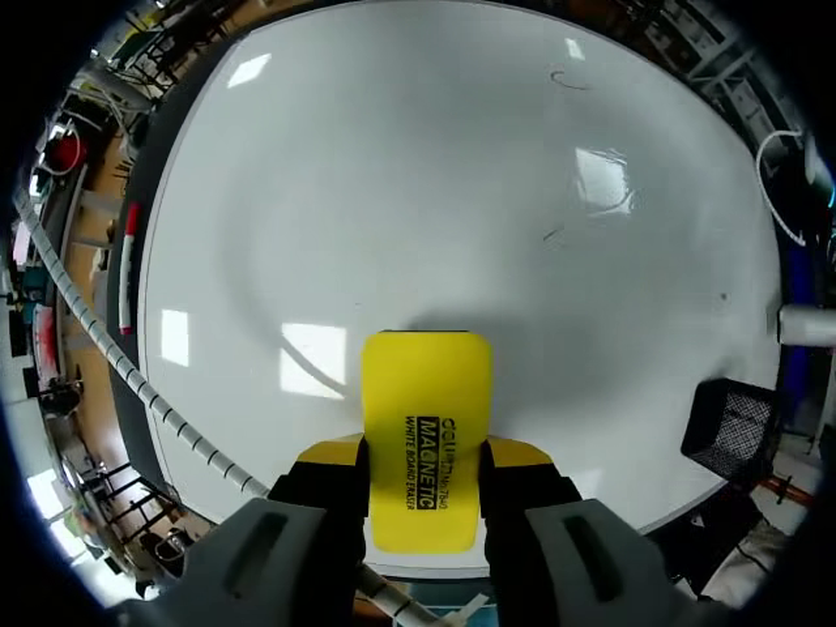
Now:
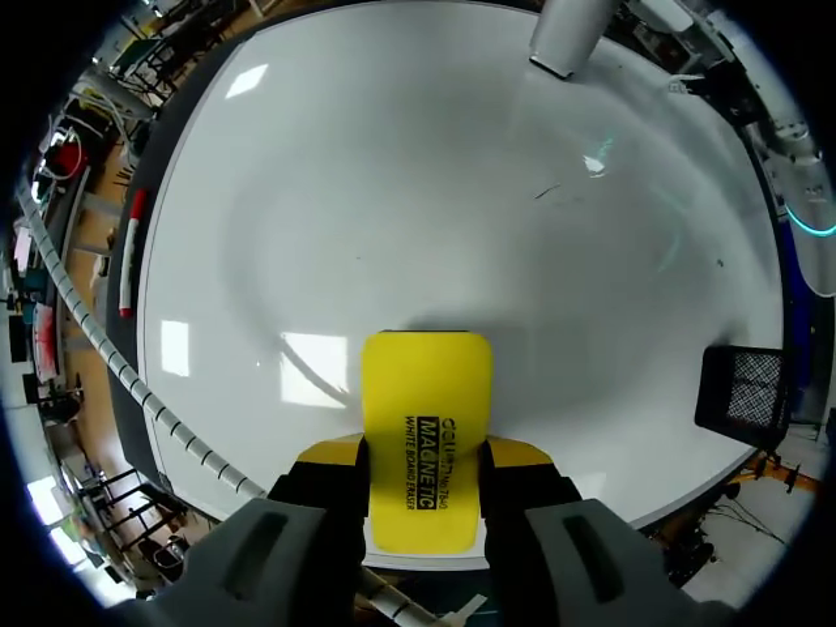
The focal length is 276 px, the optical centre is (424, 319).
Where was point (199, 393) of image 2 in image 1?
[199, 383]
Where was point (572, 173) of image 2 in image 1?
[575, 179]
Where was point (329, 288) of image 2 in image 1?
[328, 285]
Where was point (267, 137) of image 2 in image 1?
[267, 127]
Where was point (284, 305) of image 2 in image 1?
[283, 300]
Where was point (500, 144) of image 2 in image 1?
[504, 146]
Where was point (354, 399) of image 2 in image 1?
[353, 390]
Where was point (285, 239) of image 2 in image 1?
[284, 235]
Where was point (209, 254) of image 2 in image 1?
[208, 246]
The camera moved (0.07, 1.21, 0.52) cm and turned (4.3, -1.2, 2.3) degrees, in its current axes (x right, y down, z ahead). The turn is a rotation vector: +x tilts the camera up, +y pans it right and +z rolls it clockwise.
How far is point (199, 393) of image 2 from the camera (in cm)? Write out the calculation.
In image 1: (199, 383)
Lens distortion: too large to triangulate
Estimated depth ≈ 15.1 cm
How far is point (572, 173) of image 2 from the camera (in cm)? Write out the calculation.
In image 1: (575, 179)
Lens distortion: too large to triangulate
Estimated depth ≈ 14.9 cm
